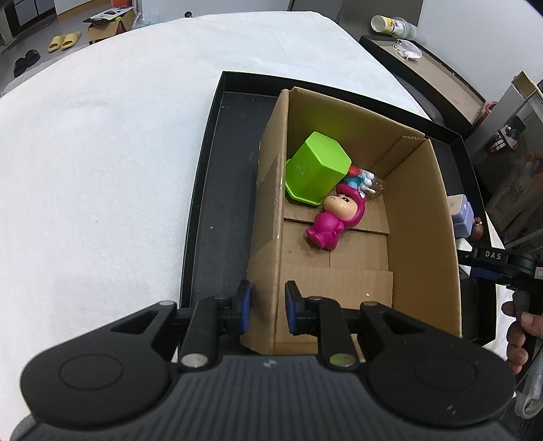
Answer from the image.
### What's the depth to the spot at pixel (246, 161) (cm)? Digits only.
25.8

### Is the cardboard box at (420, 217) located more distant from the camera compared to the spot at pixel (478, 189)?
no

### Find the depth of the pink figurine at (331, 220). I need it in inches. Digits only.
8.4

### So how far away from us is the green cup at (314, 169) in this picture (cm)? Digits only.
20.1

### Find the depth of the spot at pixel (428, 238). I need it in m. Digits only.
0.185

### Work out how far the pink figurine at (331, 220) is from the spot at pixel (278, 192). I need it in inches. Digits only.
3.5

